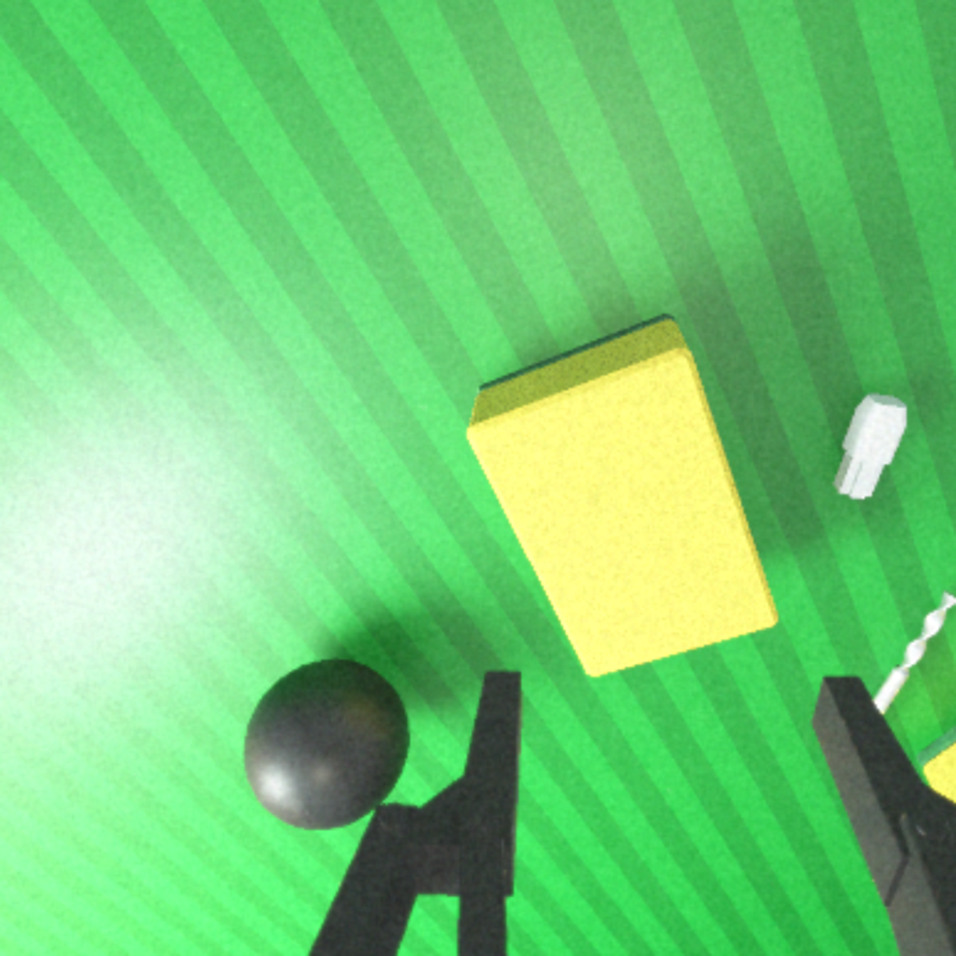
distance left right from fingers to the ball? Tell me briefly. 11 centimeters left, approximately.
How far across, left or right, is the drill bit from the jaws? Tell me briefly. Something like 13 centimeters right.
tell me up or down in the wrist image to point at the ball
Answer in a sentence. The gripper should go down.
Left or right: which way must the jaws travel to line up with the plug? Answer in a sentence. For the plug, it's right.
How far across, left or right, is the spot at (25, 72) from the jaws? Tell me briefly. 18 centimeters left or so.
